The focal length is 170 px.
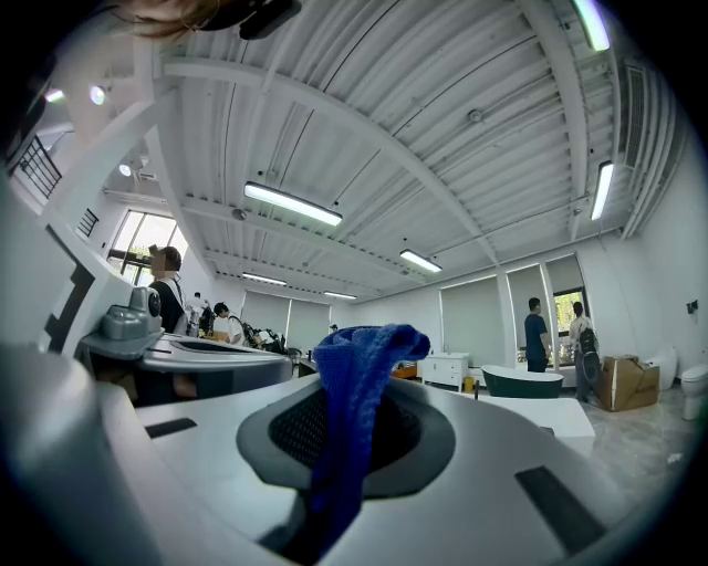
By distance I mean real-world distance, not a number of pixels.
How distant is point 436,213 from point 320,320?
197.40 inches

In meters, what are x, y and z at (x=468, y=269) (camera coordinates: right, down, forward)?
(2.867, -0.578, 3.567)

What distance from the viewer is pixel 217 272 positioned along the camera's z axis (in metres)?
4.55

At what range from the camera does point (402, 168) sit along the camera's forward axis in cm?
159.2

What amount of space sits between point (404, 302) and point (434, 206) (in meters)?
3.47

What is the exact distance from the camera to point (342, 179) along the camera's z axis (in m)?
1.80

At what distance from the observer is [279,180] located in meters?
1.78

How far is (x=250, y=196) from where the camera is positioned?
155.0cm

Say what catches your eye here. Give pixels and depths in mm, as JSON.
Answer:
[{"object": "cloth", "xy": [360, 377], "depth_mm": 73}]

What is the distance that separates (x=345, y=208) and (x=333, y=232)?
0.62 m

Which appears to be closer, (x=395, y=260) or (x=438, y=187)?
(x=438, y=187)

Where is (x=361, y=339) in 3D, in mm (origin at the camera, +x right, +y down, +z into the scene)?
(6, 24, 84)

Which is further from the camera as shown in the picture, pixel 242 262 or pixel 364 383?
pixel 242 262

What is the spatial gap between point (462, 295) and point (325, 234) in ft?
11.87

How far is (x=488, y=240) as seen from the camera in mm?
2579

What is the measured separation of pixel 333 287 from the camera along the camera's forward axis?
5.63 m

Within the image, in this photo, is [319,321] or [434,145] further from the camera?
[319,321]

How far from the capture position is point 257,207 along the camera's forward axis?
2197mm
